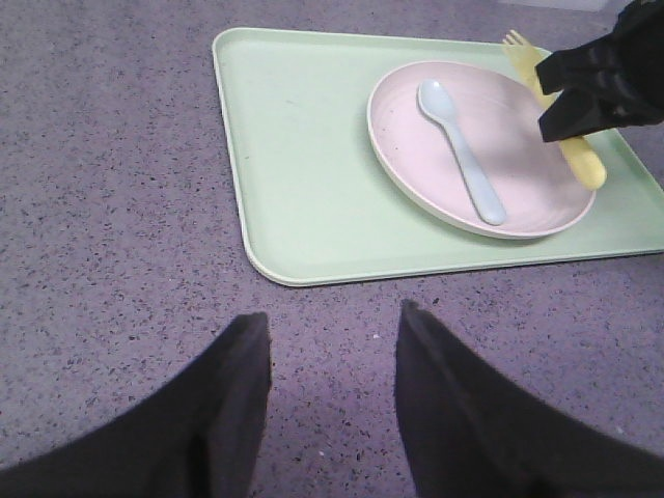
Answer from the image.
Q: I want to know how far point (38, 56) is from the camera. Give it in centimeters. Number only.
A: 40.0
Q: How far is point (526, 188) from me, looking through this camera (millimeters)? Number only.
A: 427
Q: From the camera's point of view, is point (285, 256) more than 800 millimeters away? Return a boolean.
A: false
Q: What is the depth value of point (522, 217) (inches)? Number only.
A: 15.9
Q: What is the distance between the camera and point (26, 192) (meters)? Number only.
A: 0.327
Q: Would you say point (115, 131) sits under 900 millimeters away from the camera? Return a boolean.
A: true
